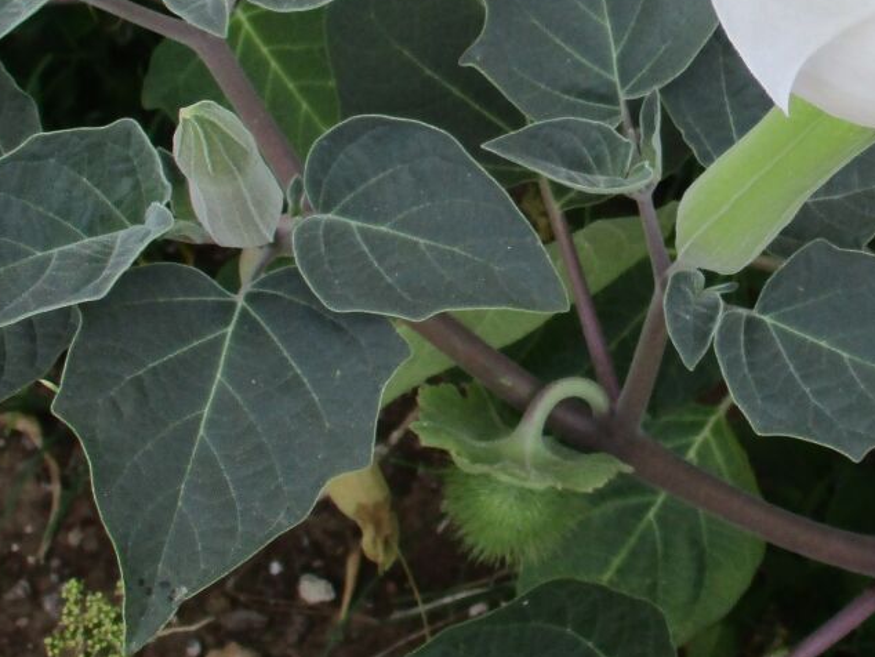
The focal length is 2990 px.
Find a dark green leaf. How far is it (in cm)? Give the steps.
Pixel: (213, 420)
Edges: (129, 645), (305, 291)
Span in the image = √((305 − 129)² + (645 − 291)²) = 395 px
Real span ≈ 7.4 cm
Distance = focal length × real span / span in the image = 2990 × 7.4 / 395 = 56.0 cm
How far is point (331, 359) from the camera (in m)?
0.568
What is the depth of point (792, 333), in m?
0.587
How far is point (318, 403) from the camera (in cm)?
56.1
